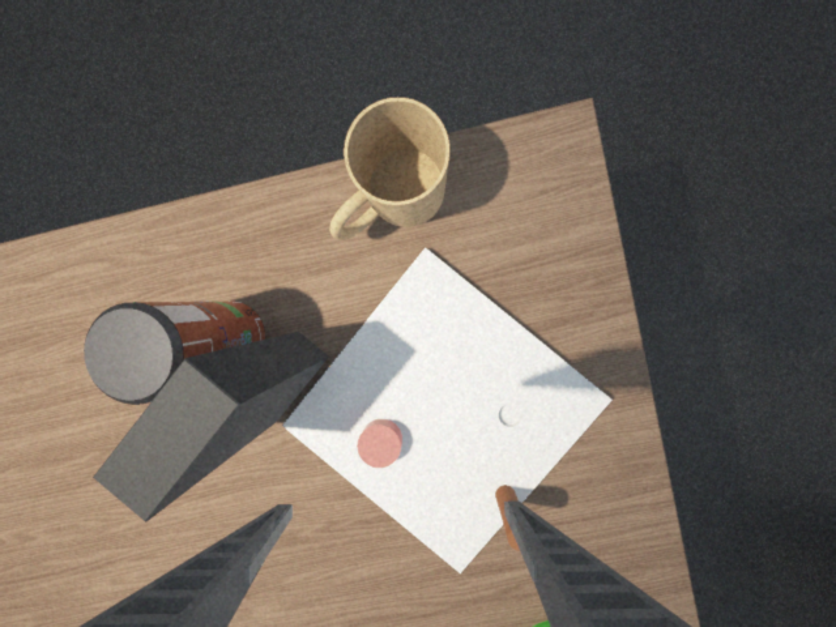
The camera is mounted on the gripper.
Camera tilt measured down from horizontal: 86 deg
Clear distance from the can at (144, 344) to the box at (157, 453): 1.3 centimeters
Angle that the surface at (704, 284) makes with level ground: 0 deg
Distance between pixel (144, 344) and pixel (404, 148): 24.9 centimeters
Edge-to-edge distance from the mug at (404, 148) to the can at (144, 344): 10.6 centimeters
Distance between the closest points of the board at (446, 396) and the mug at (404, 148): 2.3 centimeters
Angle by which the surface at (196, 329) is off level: 90 deg
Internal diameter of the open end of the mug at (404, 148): 6.8 centimeters
